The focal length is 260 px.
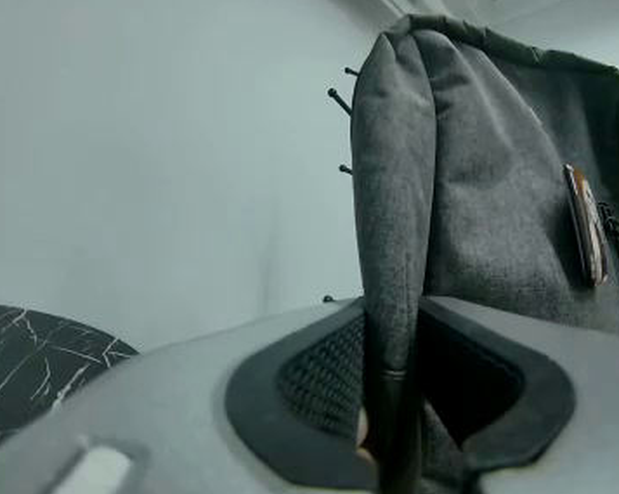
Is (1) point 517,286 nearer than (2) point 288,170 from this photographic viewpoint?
Yes

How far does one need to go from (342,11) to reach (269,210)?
1.39 meters

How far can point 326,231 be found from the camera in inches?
55.54

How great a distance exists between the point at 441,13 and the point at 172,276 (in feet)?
6.89

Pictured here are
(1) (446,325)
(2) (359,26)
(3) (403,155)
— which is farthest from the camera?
(2) (359,26)

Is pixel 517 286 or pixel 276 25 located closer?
pixel 517 286

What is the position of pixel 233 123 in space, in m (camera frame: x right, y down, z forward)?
(-0.361, -0.518, 1.103)

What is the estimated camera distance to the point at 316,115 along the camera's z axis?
4.265ft

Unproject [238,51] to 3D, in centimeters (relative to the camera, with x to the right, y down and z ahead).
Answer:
(-39.6, -87.7, 104.5)

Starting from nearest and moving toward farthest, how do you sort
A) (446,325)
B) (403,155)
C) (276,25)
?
1. (446,325)
2. (403,155)
3. (276,25)

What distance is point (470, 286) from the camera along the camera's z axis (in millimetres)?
109

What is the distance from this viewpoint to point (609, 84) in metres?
0.09

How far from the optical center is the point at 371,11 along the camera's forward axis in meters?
1.38

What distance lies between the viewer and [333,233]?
4.712ft

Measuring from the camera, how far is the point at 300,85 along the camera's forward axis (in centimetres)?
123.3

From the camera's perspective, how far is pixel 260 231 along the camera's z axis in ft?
4.04

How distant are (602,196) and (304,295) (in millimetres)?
1314

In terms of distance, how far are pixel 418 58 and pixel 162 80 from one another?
119.0 cm

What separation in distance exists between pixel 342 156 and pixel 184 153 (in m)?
0.80

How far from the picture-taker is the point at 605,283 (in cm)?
10.1

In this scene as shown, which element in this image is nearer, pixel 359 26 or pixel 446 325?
pixel 446 325

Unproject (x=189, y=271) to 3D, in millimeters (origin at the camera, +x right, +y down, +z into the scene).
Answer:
(-478, 108, 1101)

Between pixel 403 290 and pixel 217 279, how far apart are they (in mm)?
1148
